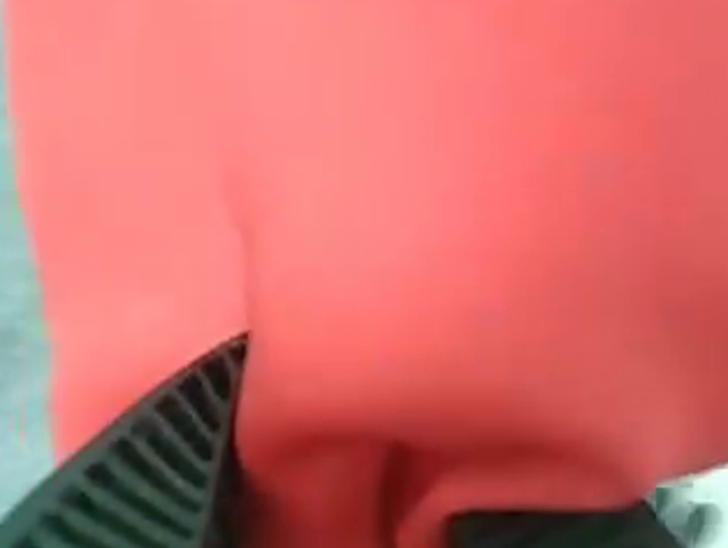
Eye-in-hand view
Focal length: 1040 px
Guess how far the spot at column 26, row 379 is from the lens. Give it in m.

The depth is 0.302 m.

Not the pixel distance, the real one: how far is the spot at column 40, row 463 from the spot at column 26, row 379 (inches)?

Best guess: 0.9 in.

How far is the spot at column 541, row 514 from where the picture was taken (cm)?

Depth: 10.4 cm.

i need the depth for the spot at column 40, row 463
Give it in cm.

About 30.3 cm.

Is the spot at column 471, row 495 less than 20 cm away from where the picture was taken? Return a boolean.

True

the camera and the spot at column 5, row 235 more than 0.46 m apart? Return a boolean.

False

